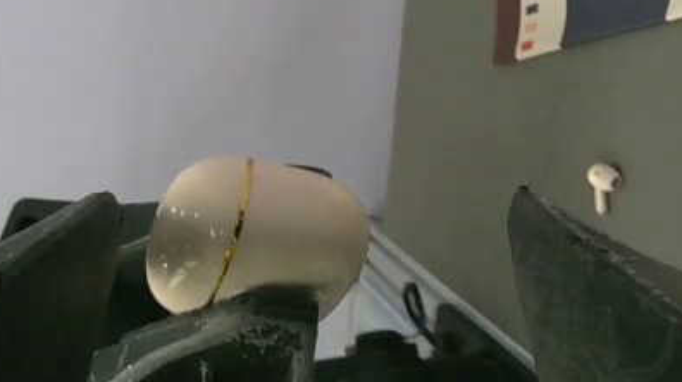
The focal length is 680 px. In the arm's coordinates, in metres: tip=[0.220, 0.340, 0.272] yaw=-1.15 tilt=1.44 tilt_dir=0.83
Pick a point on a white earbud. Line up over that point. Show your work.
White earbud: pixel (605, 179)
Where the gripper would land: (315, 207)
Error right in the picture ≈ -0.184 m (as if seen from straight overhead; perspective puts the point's pixel right of the landing spot)
Error up in the picture ≈ 0.053 m
Picture right, in the arm's axes = (cos(yaw), sin(yaw)) = (cos(-1.15), sin(-1.15)) = (0.408, -0.913)
Picture up, in the arm's axes = (-sin(yaw), cos(yaw)) = (0.913, 0.408)
Move = error right · picture right + error up · picture up = -0.184 · (0.408, -0.913) + 0.053 · (0.913, 0.408) = (-0.027, 0.190) m
New position = tip + move = (0.220, 0.340) + (-0.027, 0.190) = (0.193, 0.530) m
Length of the move = √((-0.027)² + 0.190²) = 0.192 m
Already lined up (within 0.02 m)? 0.192 ≥ 0.02, so no
